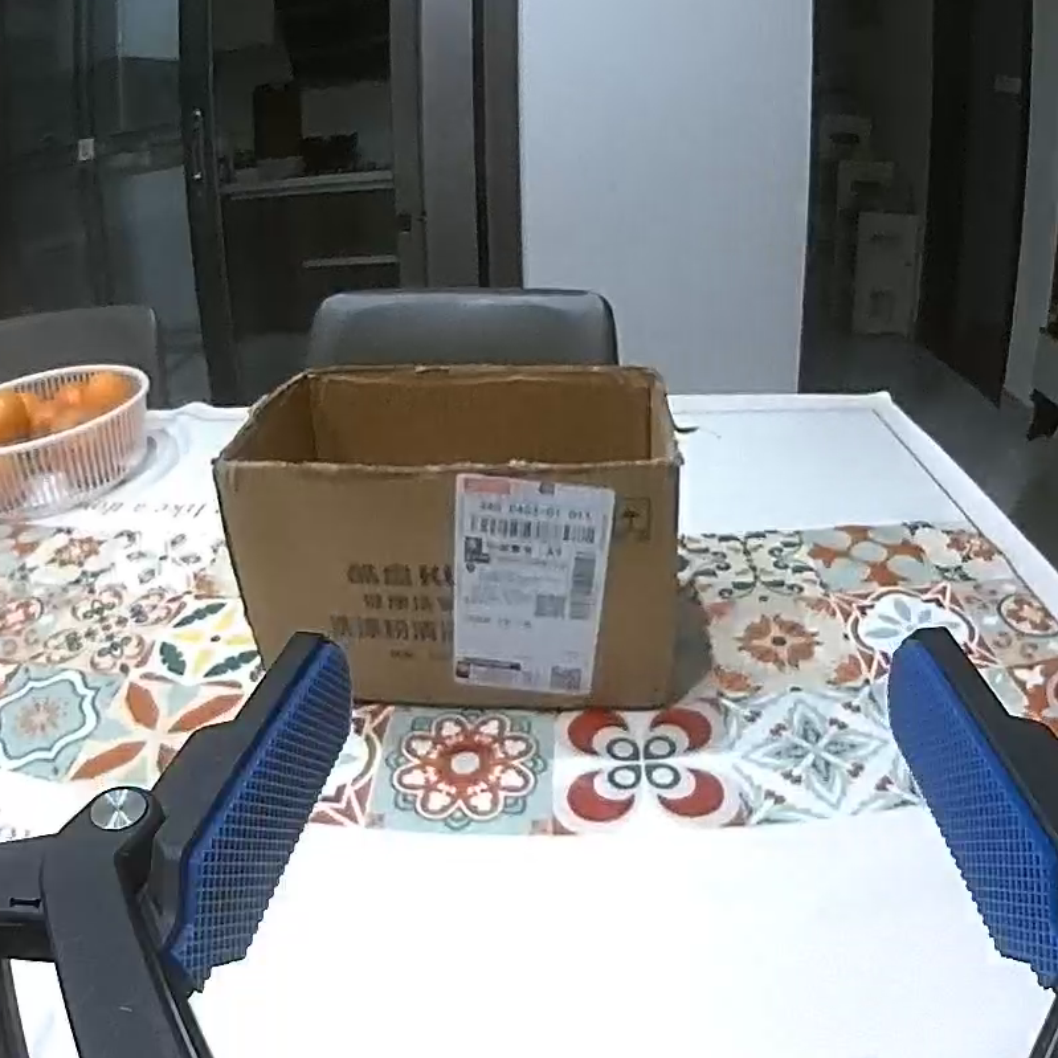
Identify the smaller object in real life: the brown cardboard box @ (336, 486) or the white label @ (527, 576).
The white label
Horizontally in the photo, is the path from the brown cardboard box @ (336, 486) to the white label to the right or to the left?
Right
